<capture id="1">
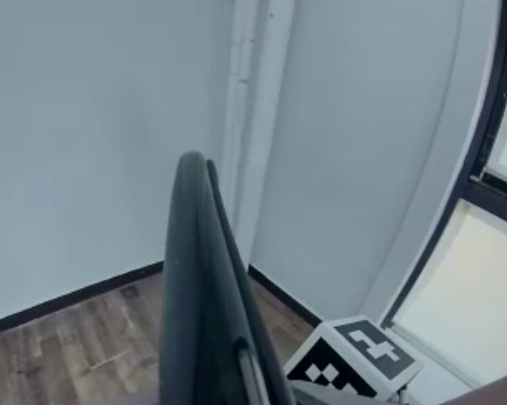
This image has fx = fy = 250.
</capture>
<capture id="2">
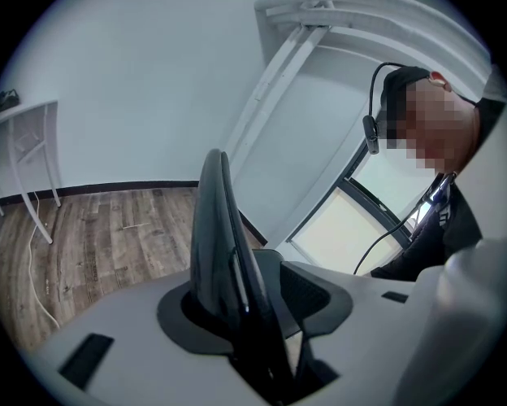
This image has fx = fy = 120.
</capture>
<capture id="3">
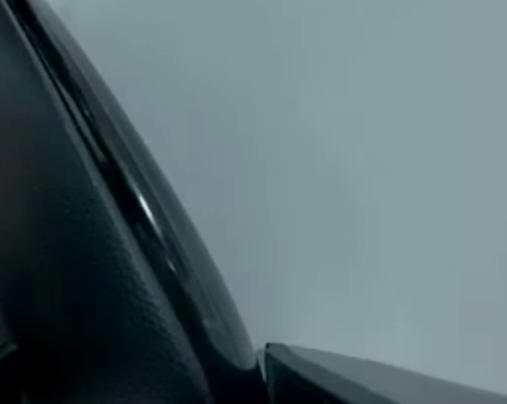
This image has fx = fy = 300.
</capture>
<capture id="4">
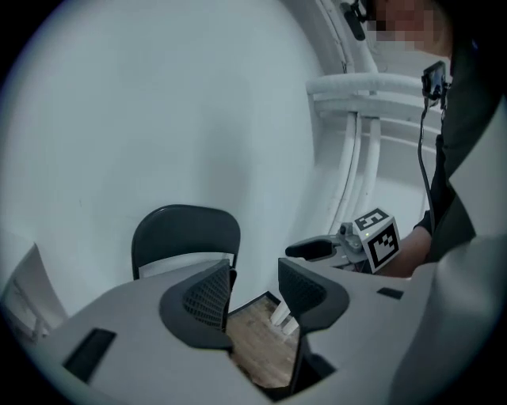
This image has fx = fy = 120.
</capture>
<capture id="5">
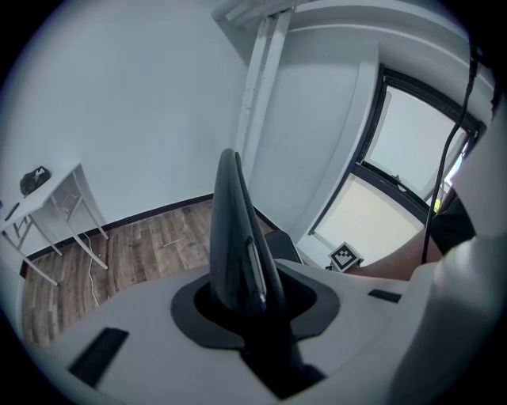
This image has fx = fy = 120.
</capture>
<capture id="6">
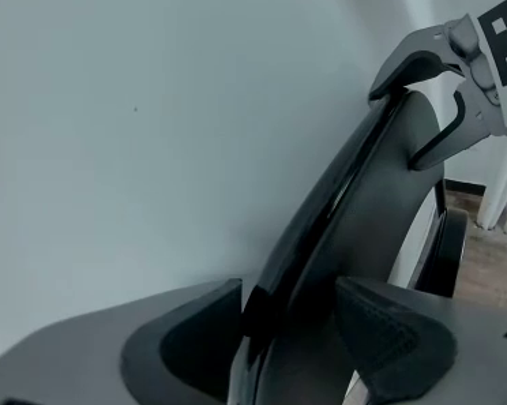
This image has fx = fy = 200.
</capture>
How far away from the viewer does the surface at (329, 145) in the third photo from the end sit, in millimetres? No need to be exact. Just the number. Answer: 1045
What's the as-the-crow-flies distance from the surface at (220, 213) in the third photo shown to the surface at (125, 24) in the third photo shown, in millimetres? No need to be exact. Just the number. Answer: 111
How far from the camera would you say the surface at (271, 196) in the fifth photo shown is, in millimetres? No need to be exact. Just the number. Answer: 1217
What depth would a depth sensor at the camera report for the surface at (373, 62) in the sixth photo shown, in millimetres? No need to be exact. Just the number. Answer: 208
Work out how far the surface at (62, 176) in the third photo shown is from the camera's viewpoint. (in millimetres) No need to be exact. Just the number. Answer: 77
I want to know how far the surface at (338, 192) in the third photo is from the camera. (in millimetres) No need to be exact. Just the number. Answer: 109
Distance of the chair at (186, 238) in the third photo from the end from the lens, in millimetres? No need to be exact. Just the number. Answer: 416
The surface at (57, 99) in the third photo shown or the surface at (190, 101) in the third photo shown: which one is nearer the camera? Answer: surface at (57, 99) in the third photo shown
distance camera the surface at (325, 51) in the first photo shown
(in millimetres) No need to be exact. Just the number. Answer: 968
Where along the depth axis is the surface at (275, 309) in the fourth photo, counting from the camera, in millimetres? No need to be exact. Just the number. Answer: 1027
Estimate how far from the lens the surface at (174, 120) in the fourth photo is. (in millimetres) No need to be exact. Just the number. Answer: 284
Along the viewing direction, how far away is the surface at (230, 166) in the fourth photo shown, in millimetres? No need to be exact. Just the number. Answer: 475
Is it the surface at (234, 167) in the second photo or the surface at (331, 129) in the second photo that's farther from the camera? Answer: surface at (234, 167) in the second photo
